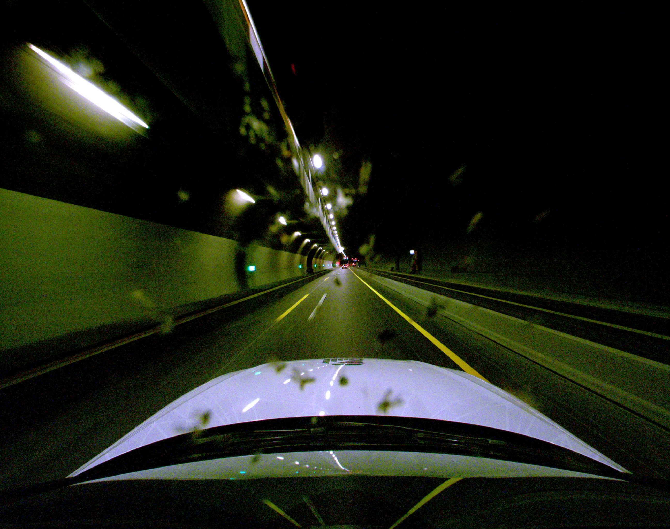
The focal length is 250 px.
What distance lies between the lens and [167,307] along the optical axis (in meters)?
8.93

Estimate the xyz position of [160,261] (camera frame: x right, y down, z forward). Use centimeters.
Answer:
(-641, -5, 898)

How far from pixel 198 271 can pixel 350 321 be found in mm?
8303

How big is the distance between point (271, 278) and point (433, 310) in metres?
17.0

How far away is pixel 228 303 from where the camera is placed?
1010cm

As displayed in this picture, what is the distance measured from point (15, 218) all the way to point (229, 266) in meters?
9.56

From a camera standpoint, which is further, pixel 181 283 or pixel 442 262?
pixel 442 262

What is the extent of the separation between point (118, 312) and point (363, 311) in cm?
703

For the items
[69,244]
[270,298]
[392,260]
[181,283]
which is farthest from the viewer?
[392,260]

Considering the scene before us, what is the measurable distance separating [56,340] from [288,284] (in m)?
15.4

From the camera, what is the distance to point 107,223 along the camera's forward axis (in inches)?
268

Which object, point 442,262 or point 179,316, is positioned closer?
point 179,316

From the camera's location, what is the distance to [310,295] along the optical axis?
1289 centimetres

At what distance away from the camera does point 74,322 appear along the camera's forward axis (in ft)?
19.3

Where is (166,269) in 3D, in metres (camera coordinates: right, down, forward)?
(-6.40, 0.22, 9.29)

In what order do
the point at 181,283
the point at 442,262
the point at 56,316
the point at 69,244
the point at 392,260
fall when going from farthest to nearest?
the point at 392,260 → the point at 442,262 → the point at 181,283 → the point at 69,244 → the point at 56,316

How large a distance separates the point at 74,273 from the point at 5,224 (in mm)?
1605

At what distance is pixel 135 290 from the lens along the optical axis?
7.79 m

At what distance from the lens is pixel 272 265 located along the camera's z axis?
2313 cm

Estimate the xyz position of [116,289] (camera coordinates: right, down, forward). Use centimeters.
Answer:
(-636, 76, 713)

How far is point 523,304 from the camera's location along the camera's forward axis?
8.88m

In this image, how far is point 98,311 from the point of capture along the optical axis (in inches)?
255
